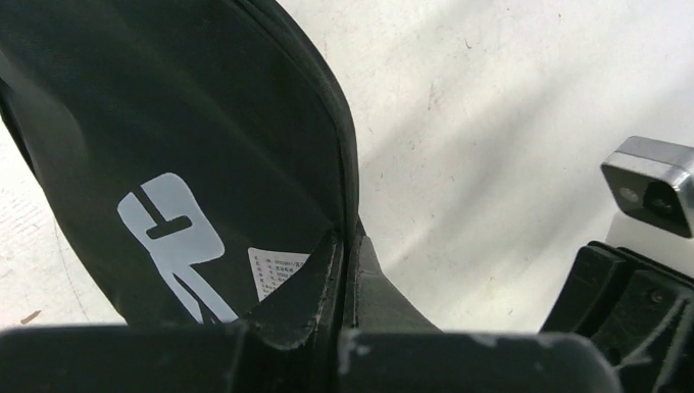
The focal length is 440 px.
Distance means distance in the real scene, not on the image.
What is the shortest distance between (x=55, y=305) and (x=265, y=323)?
0.281 meters

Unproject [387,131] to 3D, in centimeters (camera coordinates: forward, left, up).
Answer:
(36.2, -3.3, 5.4)

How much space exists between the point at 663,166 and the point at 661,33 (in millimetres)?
373

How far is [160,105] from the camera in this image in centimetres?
15.6

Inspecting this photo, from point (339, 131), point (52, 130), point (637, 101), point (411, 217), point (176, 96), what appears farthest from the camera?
point (637, 101)

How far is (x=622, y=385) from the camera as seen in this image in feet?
0.690

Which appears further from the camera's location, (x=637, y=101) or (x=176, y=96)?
(x=637, y=101)

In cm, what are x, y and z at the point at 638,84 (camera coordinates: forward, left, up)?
(47.1, -32.3, 12.4)

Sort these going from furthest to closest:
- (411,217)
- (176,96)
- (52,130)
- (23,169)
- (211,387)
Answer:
(411,217), (23,169), (52,130), (176,96), (211,387)

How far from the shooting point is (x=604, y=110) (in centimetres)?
45.7

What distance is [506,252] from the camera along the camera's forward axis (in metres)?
0.438

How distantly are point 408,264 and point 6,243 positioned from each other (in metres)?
0.290

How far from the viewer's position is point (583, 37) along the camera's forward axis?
42.7 centimetres

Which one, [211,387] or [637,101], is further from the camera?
[637,101]

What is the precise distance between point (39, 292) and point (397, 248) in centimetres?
26.0

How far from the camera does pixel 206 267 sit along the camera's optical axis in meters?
0.192

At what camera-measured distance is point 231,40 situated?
12.9cm

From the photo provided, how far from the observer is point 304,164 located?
0.456 feet

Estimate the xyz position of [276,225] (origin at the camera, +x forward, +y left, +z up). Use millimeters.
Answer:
(158, 25, -10)

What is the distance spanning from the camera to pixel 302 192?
0.145m

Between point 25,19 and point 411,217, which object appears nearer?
point 25,19

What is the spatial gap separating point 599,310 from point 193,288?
0.202 meters
